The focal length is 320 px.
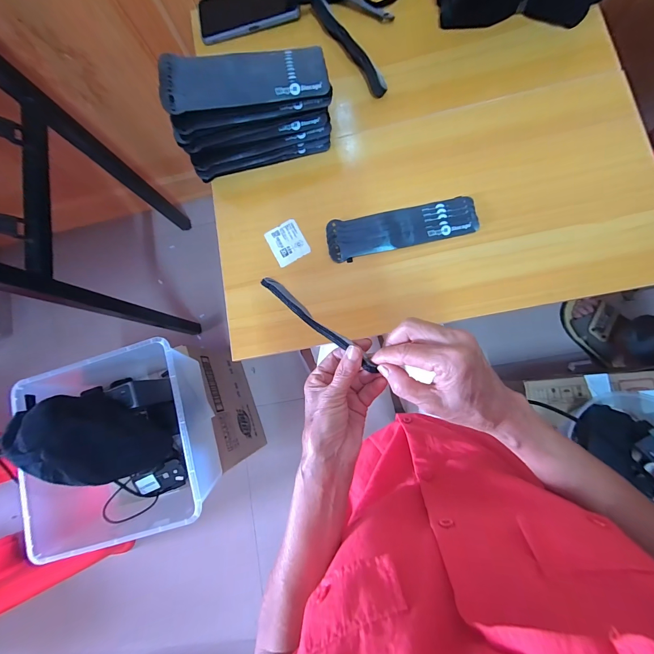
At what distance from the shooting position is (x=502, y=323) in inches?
34.55

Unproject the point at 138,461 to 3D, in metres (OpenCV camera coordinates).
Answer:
(-0.333, 0.238, 0.566)

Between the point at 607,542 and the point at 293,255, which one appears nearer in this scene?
the point at 607,542

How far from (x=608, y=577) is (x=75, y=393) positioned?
0.835 meters

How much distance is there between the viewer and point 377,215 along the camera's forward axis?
0.448 metres

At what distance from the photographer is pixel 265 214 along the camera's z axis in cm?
48.8

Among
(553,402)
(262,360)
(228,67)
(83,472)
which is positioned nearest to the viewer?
(228,67)

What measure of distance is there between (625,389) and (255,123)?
86.1 centimetres

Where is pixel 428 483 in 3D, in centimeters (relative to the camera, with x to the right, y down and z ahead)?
(10.8, 16.8, 34.4)

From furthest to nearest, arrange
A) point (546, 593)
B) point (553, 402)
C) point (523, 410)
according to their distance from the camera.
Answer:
point (553, 402), point (523, 410), point (546, 593)

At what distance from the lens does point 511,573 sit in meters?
0.210

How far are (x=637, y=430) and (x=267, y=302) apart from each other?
721 mm

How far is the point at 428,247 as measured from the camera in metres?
0.438

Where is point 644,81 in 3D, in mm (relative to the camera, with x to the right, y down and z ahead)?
(628, -485, 635)

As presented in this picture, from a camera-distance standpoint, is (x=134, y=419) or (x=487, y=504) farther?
(x=134, y=419)

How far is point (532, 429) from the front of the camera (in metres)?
0.259

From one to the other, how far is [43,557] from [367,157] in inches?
32.02

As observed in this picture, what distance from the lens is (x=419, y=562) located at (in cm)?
22.9

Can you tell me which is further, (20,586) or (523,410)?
(20,586)

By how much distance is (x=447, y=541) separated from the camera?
0.245m

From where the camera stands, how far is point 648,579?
0.618 ft

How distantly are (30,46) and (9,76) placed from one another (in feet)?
0.296

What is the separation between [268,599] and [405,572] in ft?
0.545
